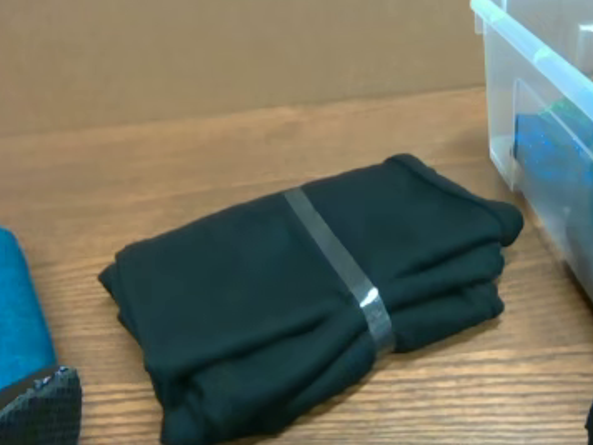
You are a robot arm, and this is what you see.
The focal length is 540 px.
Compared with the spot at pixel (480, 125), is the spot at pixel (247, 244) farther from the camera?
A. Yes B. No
B.
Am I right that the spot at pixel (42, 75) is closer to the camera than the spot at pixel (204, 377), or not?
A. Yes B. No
B.
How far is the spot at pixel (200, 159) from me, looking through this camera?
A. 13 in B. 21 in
B.
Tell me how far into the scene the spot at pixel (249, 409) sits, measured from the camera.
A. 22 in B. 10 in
B.
